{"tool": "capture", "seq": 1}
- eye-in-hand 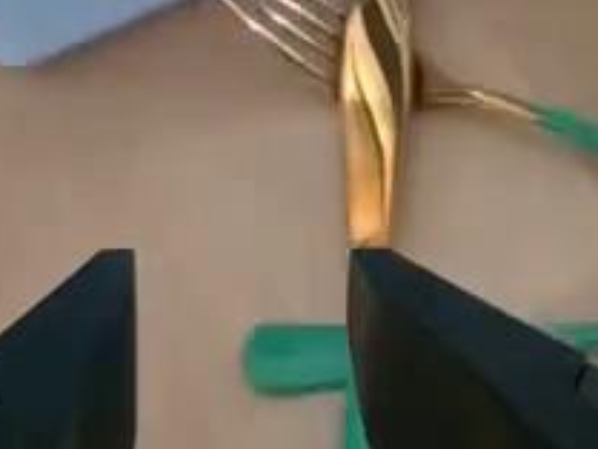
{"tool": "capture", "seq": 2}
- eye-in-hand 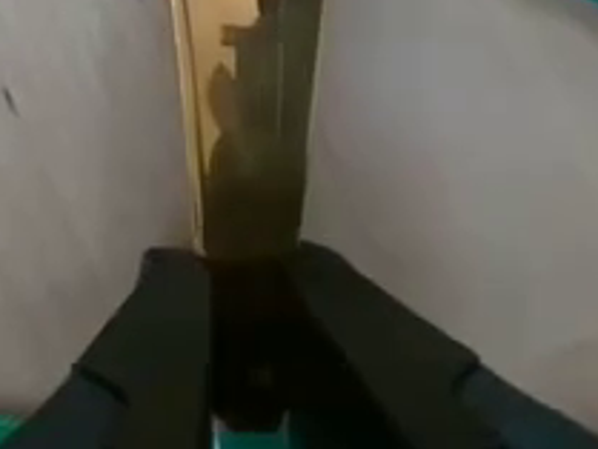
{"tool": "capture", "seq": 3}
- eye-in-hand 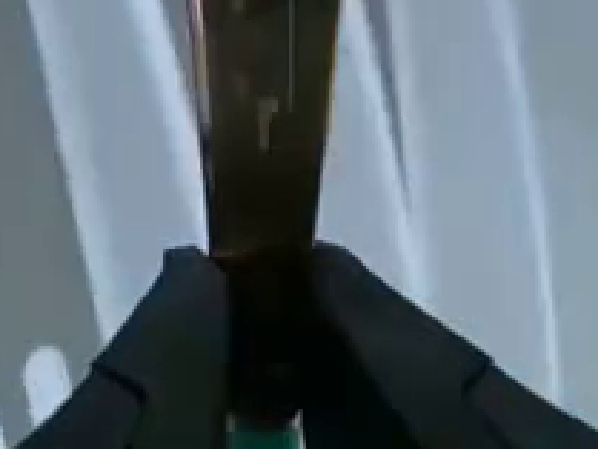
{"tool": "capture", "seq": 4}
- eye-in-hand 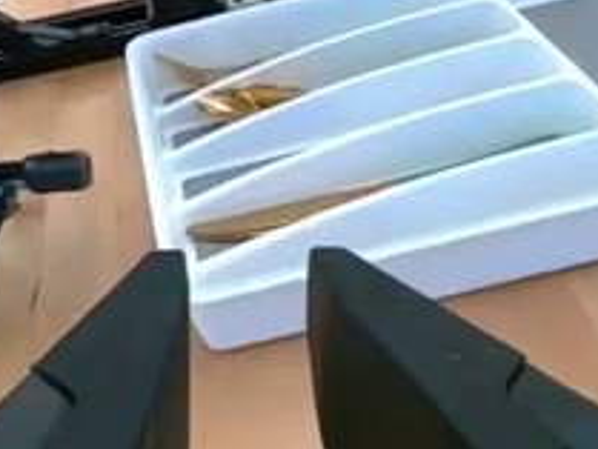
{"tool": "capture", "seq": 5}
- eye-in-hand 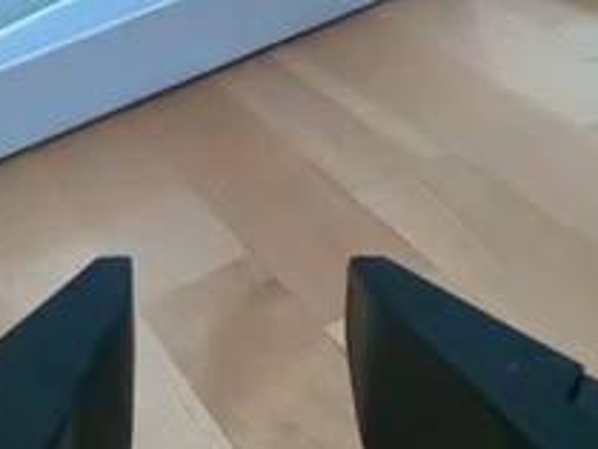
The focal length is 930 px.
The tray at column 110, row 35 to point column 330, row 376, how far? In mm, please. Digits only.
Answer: 195
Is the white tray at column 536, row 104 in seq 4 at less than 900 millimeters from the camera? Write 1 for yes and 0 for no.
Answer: 1
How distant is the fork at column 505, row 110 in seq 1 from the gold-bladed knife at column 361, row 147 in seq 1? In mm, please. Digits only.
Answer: 40
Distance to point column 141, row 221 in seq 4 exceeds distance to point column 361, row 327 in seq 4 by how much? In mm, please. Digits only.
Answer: 499
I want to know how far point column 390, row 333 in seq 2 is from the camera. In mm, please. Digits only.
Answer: 85
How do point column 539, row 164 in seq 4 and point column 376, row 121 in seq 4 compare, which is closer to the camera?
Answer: point column 539, row 164 in seq 4
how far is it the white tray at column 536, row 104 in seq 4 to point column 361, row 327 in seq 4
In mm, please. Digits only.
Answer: 503
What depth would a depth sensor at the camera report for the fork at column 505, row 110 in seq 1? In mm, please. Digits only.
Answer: 264
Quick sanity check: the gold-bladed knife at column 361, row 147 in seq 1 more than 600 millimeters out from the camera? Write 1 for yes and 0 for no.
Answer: 0
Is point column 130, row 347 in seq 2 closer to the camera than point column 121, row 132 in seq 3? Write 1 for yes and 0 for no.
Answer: 1
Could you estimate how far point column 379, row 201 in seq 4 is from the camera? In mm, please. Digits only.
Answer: 499
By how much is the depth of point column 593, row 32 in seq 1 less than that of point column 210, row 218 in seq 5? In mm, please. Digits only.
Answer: 92
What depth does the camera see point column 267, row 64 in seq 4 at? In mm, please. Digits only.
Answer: 655
